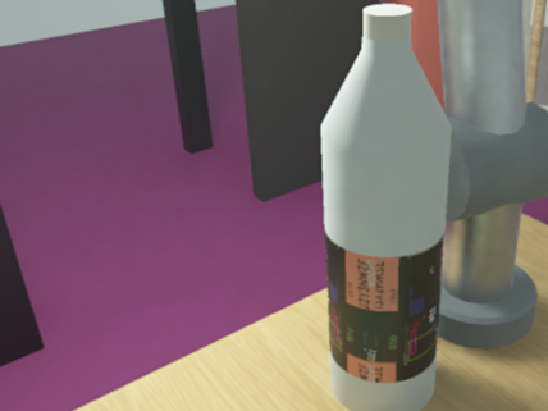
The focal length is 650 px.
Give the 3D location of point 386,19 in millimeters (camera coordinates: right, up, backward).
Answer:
(68, 112, -384)

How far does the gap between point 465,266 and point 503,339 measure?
74mm

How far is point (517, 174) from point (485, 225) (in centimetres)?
5.5

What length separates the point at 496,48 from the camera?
0.476 metres

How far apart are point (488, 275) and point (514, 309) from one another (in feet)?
0.129

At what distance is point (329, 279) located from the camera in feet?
1.583

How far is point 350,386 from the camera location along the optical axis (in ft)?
1.666

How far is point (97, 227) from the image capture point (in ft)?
7.206

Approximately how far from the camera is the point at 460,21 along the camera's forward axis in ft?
1.575

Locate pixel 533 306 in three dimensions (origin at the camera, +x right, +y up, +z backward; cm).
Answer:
(23.3, -9.1, -56.6)

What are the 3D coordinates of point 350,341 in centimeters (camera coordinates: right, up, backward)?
(5.7, -10.2, -48.5)

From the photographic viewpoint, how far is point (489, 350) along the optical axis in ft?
1.860

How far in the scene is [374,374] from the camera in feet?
1.601

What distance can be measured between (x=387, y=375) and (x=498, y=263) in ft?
0.486

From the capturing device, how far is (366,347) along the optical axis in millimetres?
478

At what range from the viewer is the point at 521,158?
49.4 centimetres
